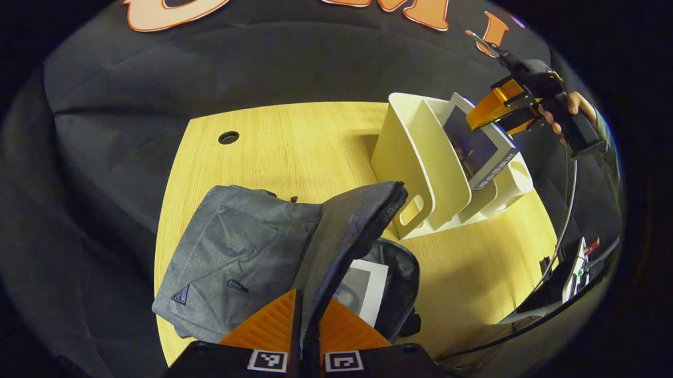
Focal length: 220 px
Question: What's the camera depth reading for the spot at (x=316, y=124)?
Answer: 57.4 centimetres

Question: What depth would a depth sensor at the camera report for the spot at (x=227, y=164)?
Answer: 44.8 centimetres

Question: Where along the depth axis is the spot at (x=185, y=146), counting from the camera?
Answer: 47.0 centimetres

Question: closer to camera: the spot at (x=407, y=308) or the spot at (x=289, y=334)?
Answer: The spot at (x=289, y=334)

